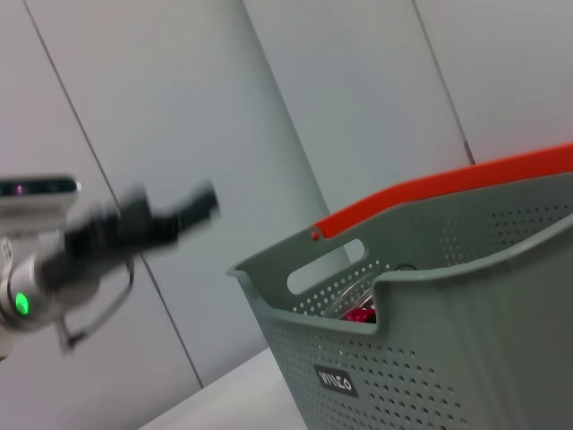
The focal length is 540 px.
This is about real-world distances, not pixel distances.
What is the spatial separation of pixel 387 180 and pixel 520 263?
48.8cm

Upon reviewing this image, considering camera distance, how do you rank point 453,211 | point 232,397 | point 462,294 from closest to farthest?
point 462,294 → point 453,211 → point 232,397

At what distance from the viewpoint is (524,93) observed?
0.496 meters

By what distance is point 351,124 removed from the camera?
769 millimetres

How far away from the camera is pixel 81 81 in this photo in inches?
32.44

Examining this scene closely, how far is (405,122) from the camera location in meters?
0.662

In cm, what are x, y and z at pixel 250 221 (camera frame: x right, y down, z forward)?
(-7.2, 0.9, 93.5)

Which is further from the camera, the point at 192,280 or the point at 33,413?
the point at 192,280

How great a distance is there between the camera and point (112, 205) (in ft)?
2.725

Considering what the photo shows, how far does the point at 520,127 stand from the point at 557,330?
0.944ft

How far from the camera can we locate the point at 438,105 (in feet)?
1.973

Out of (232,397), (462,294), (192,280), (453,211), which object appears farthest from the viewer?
(192,280)

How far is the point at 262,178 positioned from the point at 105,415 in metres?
0.447

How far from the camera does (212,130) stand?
35.98 inches

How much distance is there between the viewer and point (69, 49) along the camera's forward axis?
819mm

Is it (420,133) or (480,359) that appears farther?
(420,133)

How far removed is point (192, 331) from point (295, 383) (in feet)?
1.322

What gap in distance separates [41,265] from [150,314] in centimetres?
41.0

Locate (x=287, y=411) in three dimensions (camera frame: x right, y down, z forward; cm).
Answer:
(-0.5, 22.9, 64.1)

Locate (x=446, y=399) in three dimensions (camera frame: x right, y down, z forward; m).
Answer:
(0.089, 0.105, 0.314)

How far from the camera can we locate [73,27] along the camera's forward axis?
824 millimetres

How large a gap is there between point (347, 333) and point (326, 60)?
496 mm

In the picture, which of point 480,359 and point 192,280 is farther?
point 192,280
